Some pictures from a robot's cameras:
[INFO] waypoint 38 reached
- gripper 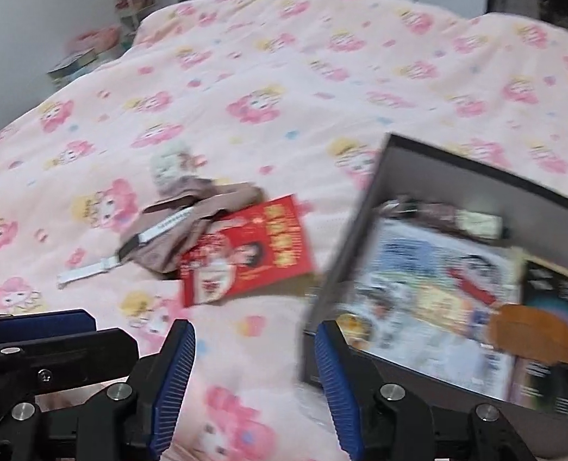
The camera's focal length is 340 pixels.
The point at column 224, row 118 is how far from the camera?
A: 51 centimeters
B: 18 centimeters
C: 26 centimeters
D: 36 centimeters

A

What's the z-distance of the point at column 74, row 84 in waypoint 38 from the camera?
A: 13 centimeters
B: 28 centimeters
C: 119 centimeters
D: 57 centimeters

D

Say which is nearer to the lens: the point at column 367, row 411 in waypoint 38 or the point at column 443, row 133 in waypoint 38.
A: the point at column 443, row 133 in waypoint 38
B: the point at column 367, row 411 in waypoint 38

B

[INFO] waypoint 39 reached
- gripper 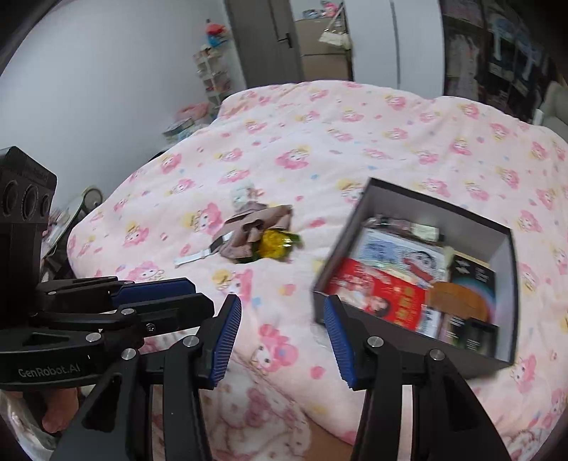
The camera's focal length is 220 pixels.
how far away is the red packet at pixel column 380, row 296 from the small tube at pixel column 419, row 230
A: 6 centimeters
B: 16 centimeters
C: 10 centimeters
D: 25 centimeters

B

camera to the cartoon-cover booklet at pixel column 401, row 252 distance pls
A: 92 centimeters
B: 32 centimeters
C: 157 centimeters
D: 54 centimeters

B

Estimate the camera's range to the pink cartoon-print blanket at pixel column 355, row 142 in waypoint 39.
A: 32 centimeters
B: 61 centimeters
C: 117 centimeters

B

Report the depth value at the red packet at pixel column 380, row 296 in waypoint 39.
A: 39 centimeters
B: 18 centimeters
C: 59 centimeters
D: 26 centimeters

D

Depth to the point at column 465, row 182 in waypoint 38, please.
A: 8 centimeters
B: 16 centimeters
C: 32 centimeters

C

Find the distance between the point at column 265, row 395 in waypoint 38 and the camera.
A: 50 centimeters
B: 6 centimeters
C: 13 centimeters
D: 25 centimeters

D

